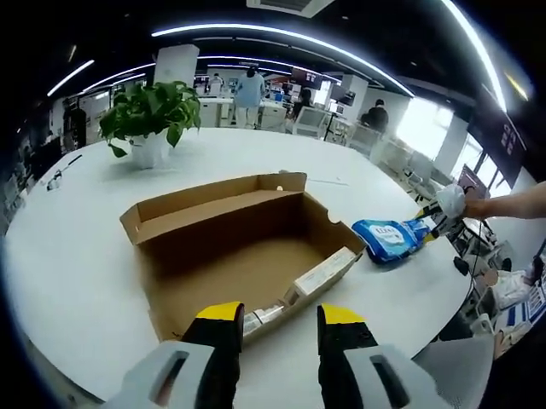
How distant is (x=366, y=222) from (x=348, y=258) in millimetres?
170

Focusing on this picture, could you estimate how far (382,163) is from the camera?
376.4 centimetres

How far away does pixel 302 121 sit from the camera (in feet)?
7.586

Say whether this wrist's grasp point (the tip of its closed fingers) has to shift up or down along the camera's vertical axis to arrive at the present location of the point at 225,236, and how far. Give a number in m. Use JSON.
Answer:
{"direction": "up", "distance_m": 0.028}

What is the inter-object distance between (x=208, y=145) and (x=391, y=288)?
79.0 centimetres

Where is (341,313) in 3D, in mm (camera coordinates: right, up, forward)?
(34, -52, 89)

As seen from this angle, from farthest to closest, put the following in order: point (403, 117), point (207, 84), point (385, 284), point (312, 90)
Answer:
point (207, 84) → point (403, 117) → point (312, 90) → point (385, 284)

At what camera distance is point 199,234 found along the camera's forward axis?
0.232m

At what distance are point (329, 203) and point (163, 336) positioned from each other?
1.575 feet

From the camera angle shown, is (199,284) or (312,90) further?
(312,90)

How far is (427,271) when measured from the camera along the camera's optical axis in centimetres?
36.2

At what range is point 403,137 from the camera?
357.2 centimetres

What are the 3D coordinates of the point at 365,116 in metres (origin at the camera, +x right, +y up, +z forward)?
(1.241, 1.555, 2.098)

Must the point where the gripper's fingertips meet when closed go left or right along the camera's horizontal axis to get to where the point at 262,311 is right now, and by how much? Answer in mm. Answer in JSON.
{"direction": "left", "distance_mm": 21}

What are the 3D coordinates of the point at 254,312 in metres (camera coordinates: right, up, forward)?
(-0.033, -0.113, 0.204)

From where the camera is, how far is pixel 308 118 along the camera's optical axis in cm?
229.2

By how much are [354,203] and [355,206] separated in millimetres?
20

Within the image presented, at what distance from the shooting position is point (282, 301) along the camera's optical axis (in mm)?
243

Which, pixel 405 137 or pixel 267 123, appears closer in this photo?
pixel 267 123

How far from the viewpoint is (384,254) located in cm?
32.5

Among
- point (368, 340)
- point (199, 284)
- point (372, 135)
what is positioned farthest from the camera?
point (372, 135)

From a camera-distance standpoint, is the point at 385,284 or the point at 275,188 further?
the point at 275,188

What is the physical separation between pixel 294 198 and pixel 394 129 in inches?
206.74

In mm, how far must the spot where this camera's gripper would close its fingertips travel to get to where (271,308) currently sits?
114

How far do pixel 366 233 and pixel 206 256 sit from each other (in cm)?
31.8

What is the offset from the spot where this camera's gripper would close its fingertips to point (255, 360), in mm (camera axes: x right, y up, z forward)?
(-30, -125, 54)

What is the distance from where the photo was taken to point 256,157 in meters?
0.638
